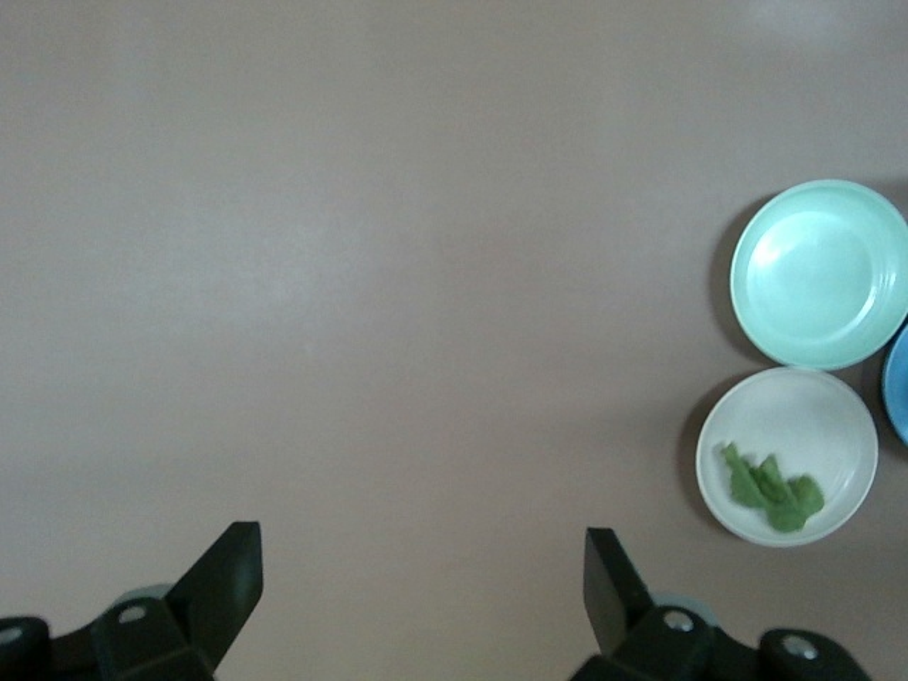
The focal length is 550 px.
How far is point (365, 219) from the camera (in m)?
0.595
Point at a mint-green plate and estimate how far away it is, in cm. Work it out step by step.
Pixel: (820, 256)
Opposite edges: (819, 180), (819, 368)
Apparent size = 368 - 180 = 188 px
Real size ≈ 19.8 cm
Distance = focal length * real size / apparent size = 550 * 19.8 / 188 = 57.9 cm
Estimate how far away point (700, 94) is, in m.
0.584
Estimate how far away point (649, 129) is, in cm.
58.7
